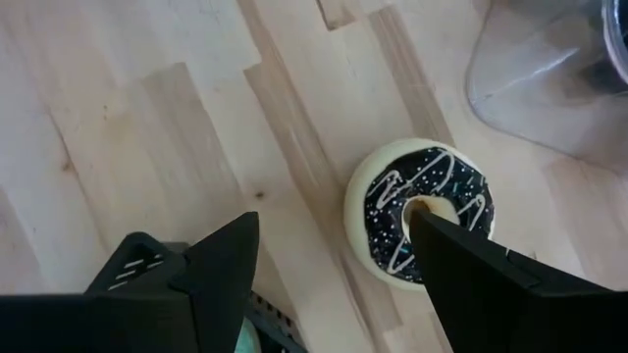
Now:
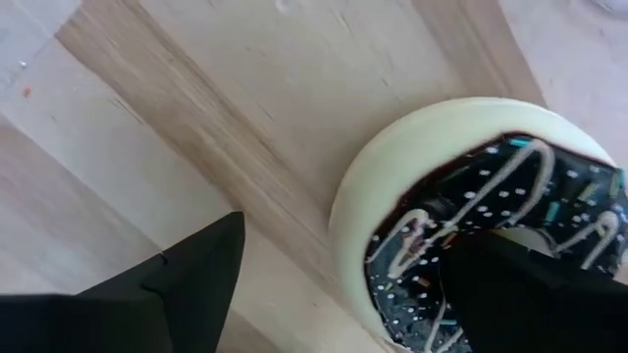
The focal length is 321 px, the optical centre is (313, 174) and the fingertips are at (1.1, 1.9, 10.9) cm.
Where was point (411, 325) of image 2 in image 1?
[383, 246]
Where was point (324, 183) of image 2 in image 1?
[346, 172]
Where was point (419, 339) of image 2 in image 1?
[387, 256]
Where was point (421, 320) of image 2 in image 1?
[389, 243]
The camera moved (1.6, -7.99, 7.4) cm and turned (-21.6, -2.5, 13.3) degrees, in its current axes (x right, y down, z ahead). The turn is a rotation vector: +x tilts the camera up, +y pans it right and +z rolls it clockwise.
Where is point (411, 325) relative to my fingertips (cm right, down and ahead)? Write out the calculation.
Match in image 1: (383, 246)
Lens distortion: small
Without the rotation = (383, 246) rotated by (21.6, 2.5, -13.3) degrees = (398, 105)
Shift in y = 105 - 325 = -220 px
Pixels from centre = 105 - 174 = -69 px
Depth = (focal length * move down - pixels from centre * move ahead) / shift = (321 * (-7.99) - (-69) * 7.4) / (-220) = (-2564.79 - (-510.6)) / (-220) = -2054.19 / (-220) = 9.3 cm
Right of the camera = (x - centre x) * depth / focal length = (411 - 313) * 9.3 / 321 = 2.8 cm
Down from the camera = (y - centre y) * depth / focal length = (325 - 174) * 9.3 / 321 = 4.4 cm
From the fingertips = (right, down, depth) - fingertips = (2.8, 4.4, 9.3) - (1.1, 1.9, 10.9) = (1.7, 2.5, -1.6) cm
Would closing now pinch that exact spot? no
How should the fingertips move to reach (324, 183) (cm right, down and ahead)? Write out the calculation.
Match in image 1: (346, 172)
Lens distortion: small
Without the rotation = (346, 172) rotated by (21.6, 2.5, -13.3) degrees = (347, 35)
Shift in y = 35 - 183 = -148 px
Pixels from centre = 35 - 174 = -139 px
Depth = (focal length * move down - pixels from centre * move ahead) / shift = (321 * (-7.99) - (-139) * 7.4) / (-148) = (-2564.79 - (-1028.6)) / (-148) = -1536.19 / (-148) = 10.4 cm
Right of the camera = (x - centre x) * depth / focal length = (324 - 313) * 10.4 / 321 = 0.4 cm
Down from the camera = (y - centre y) * depth / focal length = (183 - 174) * 10.4 / 321 = 0.3 cm
From the fingertips = (right, down, depth) - fingertips = (0.4, 0.3, 10.4) - (1.1, 1.9, 10.9) = (-0.7, -1.6, -0.5) cm
Would closing now pinch that exact spot? maybe
